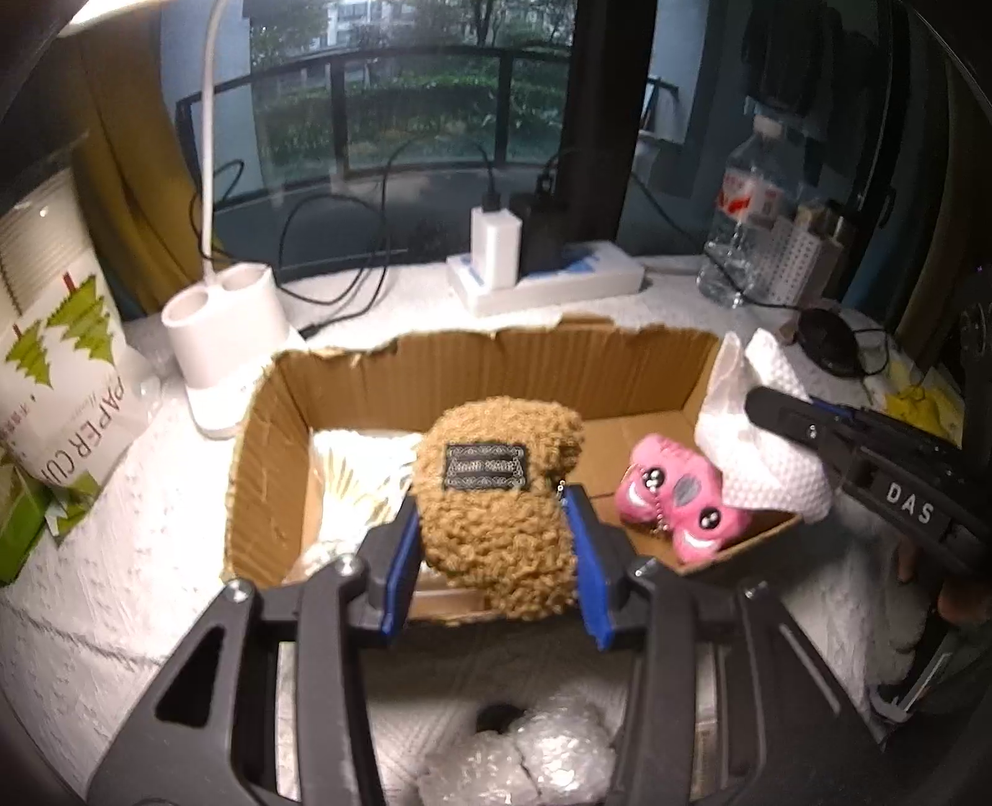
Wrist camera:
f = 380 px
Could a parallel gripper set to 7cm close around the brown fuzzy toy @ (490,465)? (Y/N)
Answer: Y
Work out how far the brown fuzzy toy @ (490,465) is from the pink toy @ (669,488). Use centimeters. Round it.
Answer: From the brown fuzzy toy @ (490,465) to the pink toy @ (669,488) it is 11cm.
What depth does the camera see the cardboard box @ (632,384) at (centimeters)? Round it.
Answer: The camera sees the cardboard box @ (632,384) at a depth of 23cm.
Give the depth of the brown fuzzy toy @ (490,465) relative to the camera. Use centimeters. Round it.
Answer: The range from the camera to the brown fuzzy toy @ (490,465) is 11cm.
